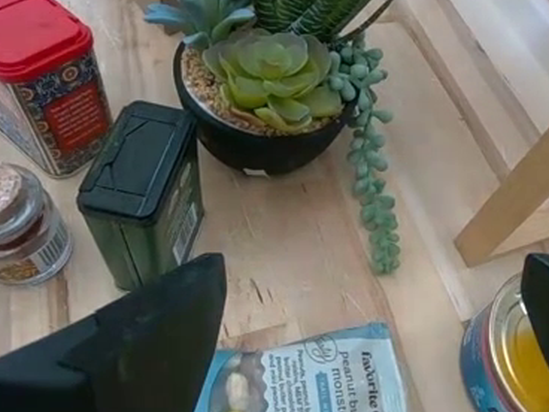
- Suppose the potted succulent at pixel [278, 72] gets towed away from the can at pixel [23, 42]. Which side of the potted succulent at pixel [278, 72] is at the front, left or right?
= right
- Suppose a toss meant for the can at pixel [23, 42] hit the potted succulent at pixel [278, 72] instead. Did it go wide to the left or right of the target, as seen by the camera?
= right
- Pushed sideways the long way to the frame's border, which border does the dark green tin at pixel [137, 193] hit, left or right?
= right
